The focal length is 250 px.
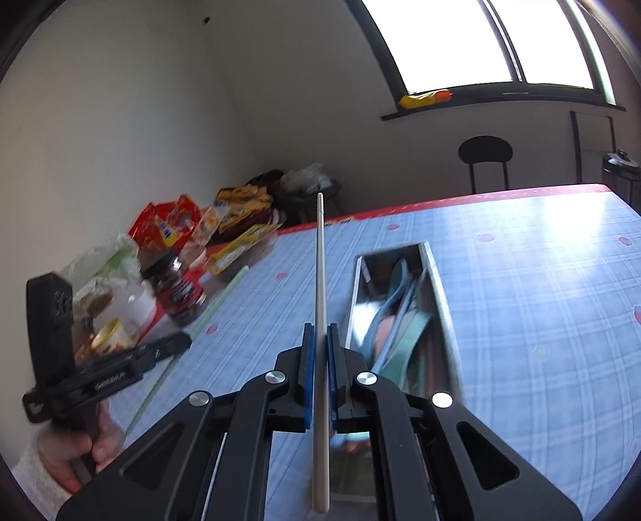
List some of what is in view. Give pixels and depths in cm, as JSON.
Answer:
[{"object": "cream chopstick", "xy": [321, 301], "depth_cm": 14.3}]

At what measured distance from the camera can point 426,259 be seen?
0.863 feet

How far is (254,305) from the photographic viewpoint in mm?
402

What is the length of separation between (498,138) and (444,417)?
3.451 ft

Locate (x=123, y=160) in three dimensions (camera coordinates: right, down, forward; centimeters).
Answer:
(-75.9, -41.2, 66.5)

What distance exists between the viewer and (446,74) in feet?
2.69

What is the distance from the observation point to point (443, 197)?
42.32 inches

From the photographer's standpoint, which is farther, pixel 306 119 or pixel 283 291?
pixel 306 119

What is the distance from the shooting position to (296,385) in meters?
0.07

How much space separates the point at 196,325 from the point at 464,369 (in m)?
0.43

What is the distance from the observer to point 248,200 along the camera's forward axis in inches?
41.81

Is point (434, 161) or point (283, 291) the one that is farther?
point (434, 161)

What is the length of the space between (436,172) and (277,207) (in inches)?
30.49

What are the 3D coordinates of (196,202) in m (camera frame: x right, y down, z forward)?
(-0.549, -0.291, 0.991)

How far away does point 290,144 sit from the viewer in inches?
48.51

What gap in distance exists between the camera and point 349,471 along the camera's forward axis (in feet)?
0.46

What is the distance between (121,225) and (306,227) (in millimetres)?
693

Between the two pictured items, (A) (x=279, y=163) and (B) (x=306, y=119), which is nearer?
(B) (x=306, y=119)
